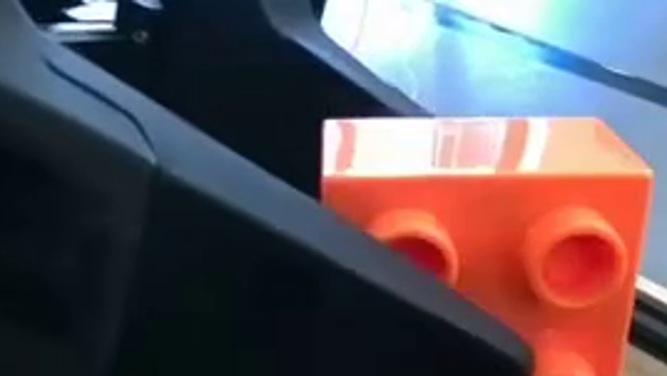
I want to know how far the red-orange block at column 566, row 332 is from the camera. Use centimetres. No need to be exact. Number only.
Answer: 8
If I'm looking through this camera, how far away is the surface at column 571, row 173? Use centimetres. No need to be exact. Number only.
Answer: 8
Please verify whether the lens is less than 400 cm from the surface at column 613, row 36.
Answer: Yep.
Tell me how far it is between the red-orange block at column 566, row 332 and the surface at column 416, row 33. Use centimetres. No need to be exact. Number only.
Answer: 245
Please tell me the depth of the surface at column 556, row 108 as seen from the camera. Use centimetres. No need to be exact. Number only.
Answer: 208
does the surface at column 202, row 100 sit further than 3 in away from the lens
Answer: Yep.
